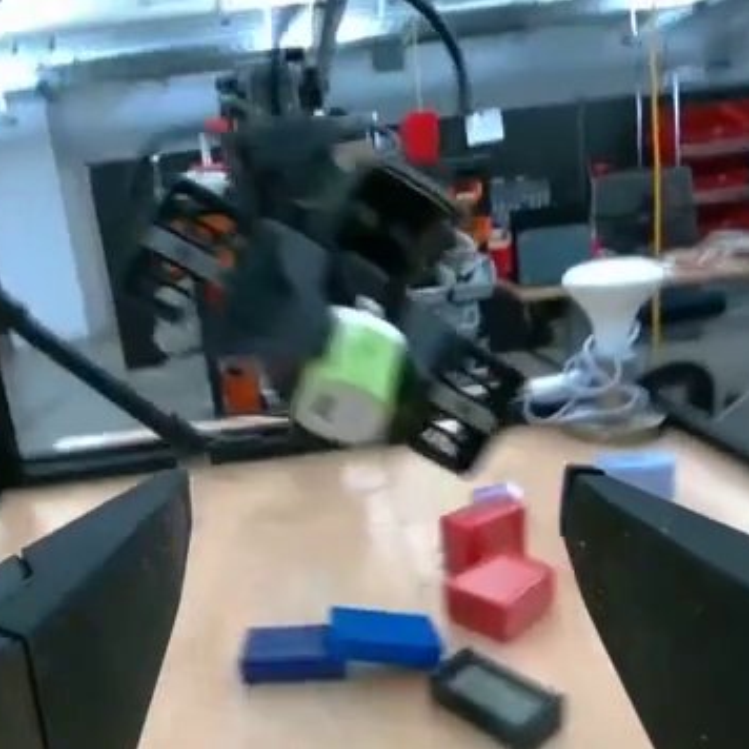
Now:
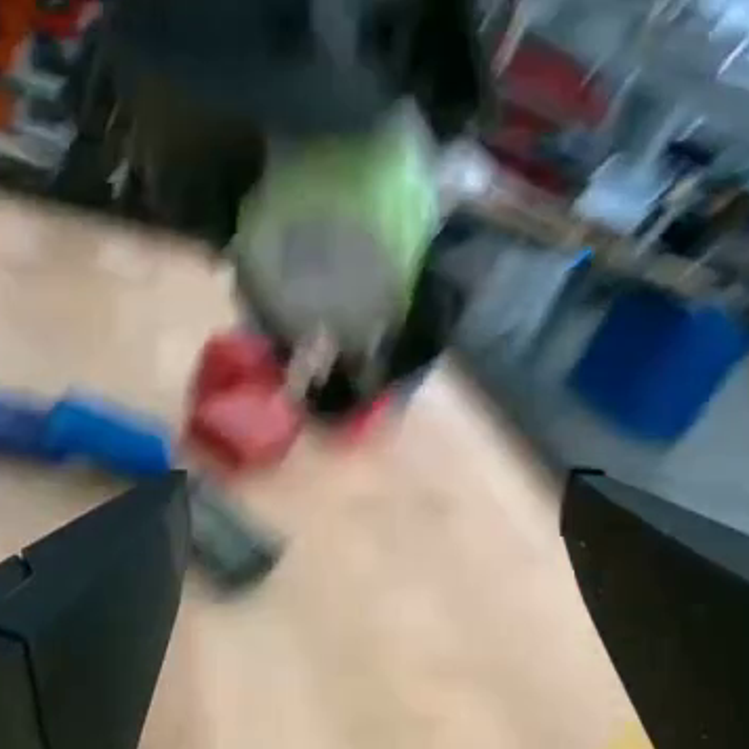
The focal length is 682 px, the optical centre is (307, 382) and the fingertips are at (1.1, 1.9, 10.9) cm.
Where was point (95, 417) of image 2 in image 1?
[365, 616]
